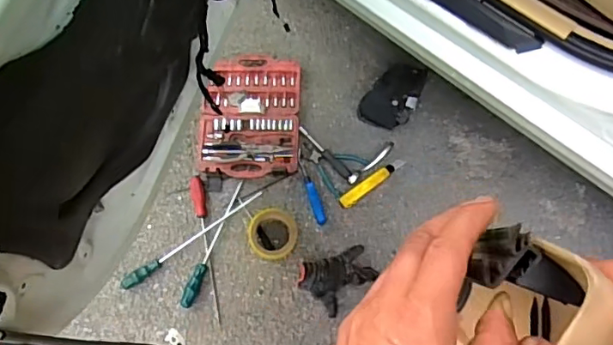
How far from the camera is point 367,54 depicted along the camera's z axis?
4.398ft

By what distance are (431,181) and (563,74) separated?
15.08 inches

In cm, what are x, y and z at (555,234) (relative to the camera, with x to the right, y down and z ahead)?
(55.3, 13.8, 123.2)

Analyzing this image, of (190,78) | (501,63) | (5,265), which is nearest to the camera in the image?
(5,265)

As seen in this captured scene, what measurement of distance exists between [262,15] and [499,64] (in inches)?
23.77

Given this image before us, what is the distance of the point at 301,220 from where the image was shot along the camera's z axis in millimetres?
1253

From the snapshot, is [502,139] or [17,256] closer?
[17,256]

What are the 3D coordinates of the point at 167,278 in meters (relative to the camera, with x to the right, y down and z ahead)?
(-0.307, 0.235, 1.229)

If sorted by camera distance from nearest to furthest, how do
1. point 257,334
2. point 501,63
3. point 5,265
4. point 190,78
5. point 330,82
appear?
point 5,265
point 190,78
point 501,63
point 257,334
point 330,82

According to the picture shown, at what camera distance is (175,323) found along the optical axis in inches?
47.63

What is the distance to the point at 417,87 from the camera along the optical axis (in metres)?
1.24

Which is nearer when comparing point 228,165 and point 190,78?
point 190,78

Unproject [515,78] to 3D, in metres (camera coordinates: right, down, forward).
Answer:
(0.390, -0.176, 1.037)

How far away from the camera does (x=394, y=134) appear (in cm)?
128.7

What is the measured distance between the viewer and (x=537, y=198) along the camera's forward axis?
1.25 m

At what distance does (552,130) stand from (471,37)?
23.3cm

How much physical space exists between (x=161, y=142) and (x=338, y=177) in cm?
50.1

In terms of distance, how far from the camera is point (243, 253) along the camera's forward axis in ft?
4.09

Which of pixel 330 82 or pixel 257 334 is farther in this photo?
pixel 330 82

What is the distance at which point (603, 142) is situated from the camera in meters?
0.99

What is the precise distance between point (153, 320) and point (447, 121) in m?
0.81

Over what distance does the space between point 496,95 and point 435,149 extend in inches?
9.28

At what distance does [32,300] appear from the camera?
2.088 ft
